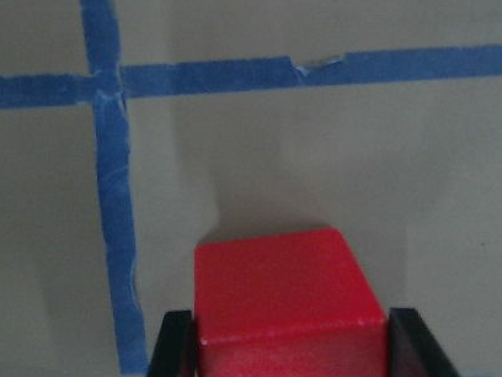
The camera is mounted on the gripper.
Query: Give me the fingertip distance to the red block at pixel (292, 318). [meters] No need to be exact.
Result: The fingertips are 0.02m from the red block at pixel (292, 318).
